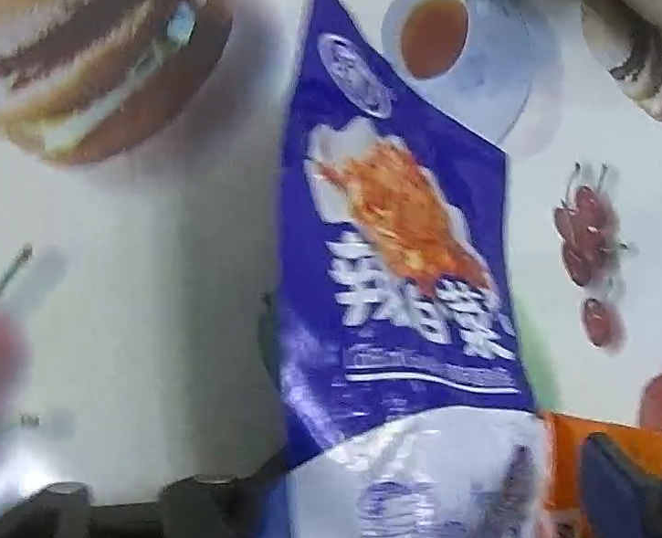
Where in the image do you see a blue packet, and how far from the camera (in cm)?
(393, 226), 14.7 cm

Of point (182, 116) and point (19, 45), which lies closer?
point (19, 45)

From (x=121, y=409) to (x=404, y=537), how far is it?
0.068m

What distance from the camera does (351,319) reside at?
0.431 ft

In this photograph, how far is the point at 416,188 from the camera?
0.157 m

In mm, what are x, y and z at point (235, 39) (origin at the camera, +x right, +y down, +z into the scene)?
(-31, -70, 203)

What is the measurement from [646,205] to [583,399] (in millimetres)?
113

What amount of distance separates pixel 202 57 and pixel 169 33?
1.3 cm

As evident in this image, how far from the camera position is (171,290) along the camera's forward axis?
0.164 meters

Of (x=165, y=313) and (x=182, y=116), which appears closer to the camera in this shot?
(x=165, y=313)

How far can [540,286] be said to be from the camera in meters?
0.235

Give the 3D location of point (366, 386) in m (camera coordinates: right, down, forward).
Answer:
(0.006, 0.022, 0.127)

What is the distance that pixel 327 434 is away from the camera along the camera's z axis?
12.1 centimetres

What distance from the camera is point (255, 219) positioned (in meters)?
0.185

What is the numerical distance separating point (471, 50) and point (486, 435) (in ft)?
0.573

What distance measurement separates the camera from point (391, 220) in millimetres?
148

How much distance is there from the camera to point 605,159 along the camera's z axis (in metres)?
0.285

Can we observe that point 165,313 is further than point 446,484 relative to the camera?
Yes
